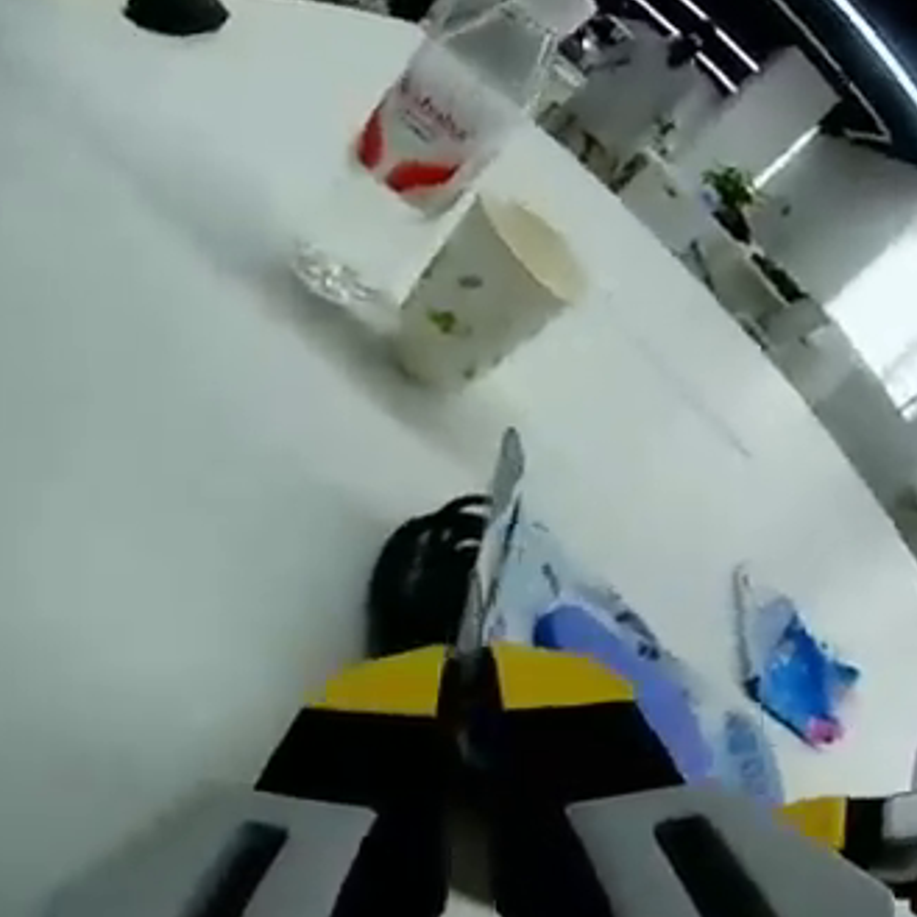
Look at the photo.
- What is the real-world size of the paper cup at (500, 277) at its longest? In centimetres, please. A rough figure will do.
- 10cm
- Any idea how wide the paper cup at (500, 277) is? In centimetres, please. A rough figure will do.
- 5cm
